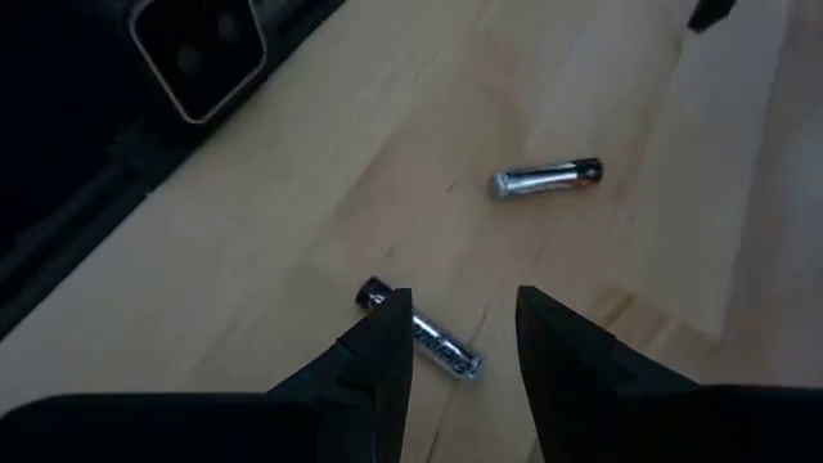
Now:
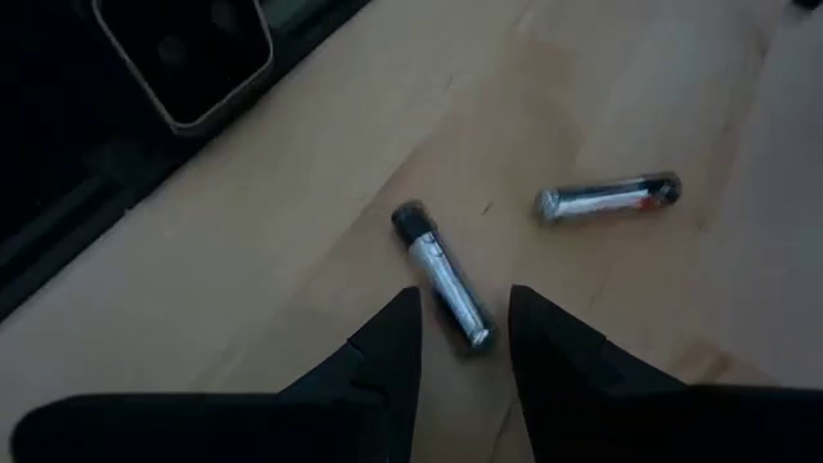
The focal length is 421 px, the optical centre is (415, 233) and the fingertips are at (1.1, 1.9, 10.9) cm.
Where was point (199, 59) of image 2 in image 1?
[209, 63]
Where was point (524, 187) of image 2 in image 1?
[481, 167]
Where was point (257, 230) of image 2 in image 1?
[260, 210]
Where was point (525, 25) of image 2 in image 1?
[484, 22]
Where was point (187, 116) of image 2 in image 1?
[198, 112]
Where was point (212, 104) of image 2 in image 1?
[219, 100]
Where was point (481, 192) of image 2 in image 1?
[446, 170]
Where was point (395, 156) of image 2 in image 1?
[374, 142]
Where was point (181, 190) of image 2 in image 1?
[188, 180]
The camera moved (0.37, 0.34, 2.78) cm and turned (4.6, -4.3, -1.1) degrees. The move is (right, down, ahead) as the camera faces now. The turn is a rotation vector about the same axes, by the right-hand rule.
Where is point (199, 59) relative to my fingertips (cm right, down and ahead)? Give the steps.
Match in image 1: (209, 63)
Lens distortion: small
Corrected for the turn = (209, 63) rotated by (-4.6, 4.3, 1.1) degrees = (255, 103)
Parallax in x = 255 - 199 = 56 px
Pixels from centre = 255 - 415 = -160 px
Depth = (focal length * move right - pixels from centre * move ahead) / parallax = (421 * 0.37 - (-160) * 2.78) / 56 = (155.77 - (-444.8)) / 56 = 600.57 / 56 = 10.7 cm
Right of the camera = (x - centre x) * depth / focal length = (199 - 415) * 10.7 / 421 = -5.5 cm
Down from the camera = (y - centre y) * depth / focal length = (59 - 233) * 10.7 / 421 = -4.4 cm
From the fingertips = (right, down, depth) - fingertips = (-5.5, -4.4, 10.7) - (1.1, 1.9, 10.9) = (-6.6, -6.3, -0.2) cm
Would closing now pinch that exact spot? no
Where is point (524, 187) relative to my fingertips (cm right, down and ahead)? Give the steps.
Match in image 1: (481, 167)
Lens distortion: small, but the point shifts too little to triangulate reliably
Estimated depth: about 13.0 cm
Right of the camera = (x - centre x) * depth / focal length = (524 - 415) * 13.0 / 421 = 3.4 cm
Down from the camera = (y - centre y) * depth / focal length = (187 - 233) * 13.0 / 421 = -1.4 cm
From the fingertips = (right, down, depth) - fingertips = (3.4, -1.4, 13.0) - (1.1, 1.9, 10.9) = (2.3, -3.3, 2.1) cm
Would closing now pinch that exact spot? no
